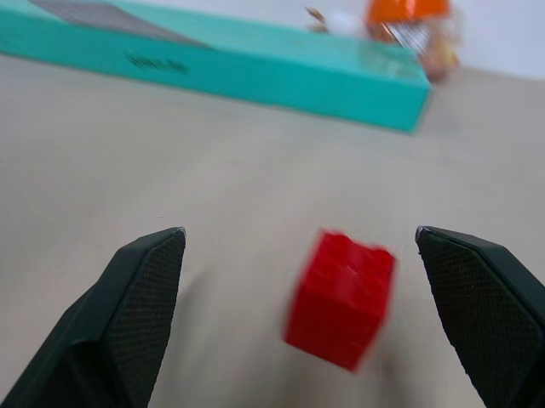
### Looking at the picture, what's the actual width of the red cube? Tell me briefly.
Measured across, the red cube comes to 2.7 cm.

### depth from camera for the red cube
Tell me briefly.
The range from the camera to the red cube is 10.1 cm.

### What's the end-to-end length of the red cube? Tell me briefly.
From one end to the other, the red cube is roughly 4.3 cm.

